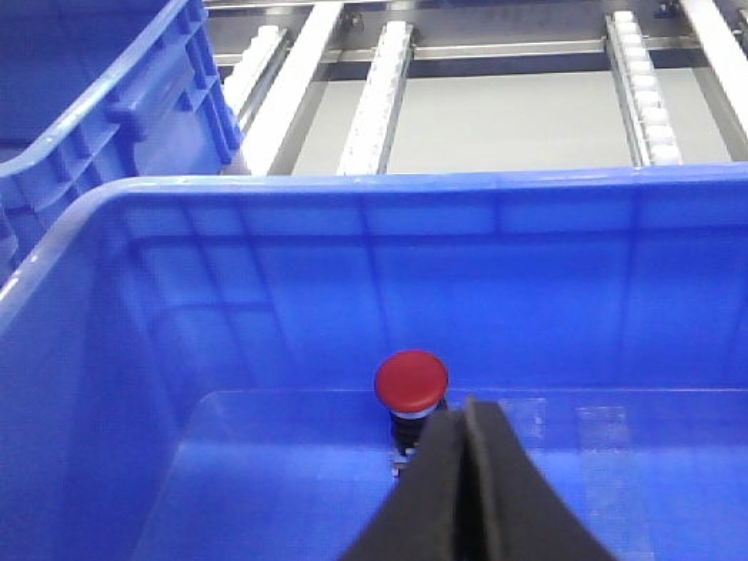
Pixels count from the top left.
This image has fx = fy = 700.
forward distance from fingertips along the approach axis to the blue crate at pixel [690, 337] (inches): 10.8
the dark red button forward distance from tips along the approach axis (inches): 8.9
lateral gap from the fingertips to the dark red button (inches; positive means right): -1.0
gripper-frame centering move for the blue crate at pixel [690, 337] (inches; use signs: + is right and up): [+5.3, -4.4]
